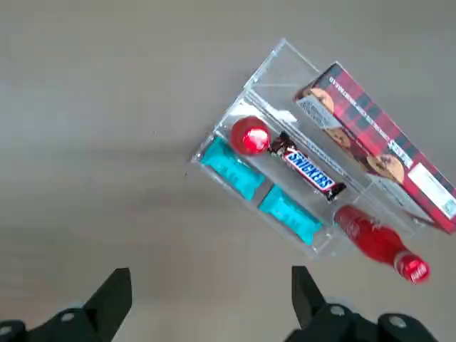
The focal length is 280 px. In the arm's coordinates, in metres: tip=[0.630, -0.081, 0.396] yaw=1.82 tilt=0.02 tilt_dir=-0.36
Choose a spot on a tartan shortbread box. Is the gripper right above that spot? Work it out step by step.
Tartan shortbread box: at (335, 101)
Where the gripper would land: (227, 176)
Error right in the picture ≈ 0.119 m
Error up in the picture ≈ 0.110 m
Picture right, in the arm's axes = (cos(yaw), sin(yaw)) = (cos(1.82), sin(1.82)) = (-0.247, 0.969)
Picture up, in the arm's axes = (-sin(yaw), cos(yaw)) = (-0.969, -0.247)
Move = error right × picture right + error up × picture up = 0.119 × (-0.247, 0.969) + 0.110 × (-0.969, -0.247) = (-0.136, 0.088) m
New position = tip + move = (0.630, -0.081) + (-0.136, 0.088) = (0.494, 0.007) m
Length of the move = √((-0.136)² + 0.088²) = 0.162 m
Lined up (within 0.02 m)? 0.162 ≥ 0.02, so no
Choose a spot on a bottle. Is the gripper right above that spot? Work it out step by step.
Bottle: at (375, 239)
Where the gripper would land: (227, 176)
Error right in the picture ≈ 0.194 m
Error up in the picture ≈ -0.059 m
Picture right, in the arm's axes = (cos(yaw), sin(yaw)) = (cos(1.82), sin(1.82)) = (-0.247, 0.969)
Picture up, in the arm's axes = (-sin(yaw), cos(yaw)) = (-0.969, -0.247)
Move = error right × picture right + error up × picture up = 0.194 × (-0.247, 0.969) + (-0.059) × (-0.969, -0.247) = (0.009, 0.203) m
New position = tip + move = (0.630, -0.081) + (0.009, 0.203) = (0.639, 0.122) m
Length of the move = √(0.009² + 0.203²) = 0.203 m
Lined up (within 0.02 m)? 0.203 ≥ 0.02, so no
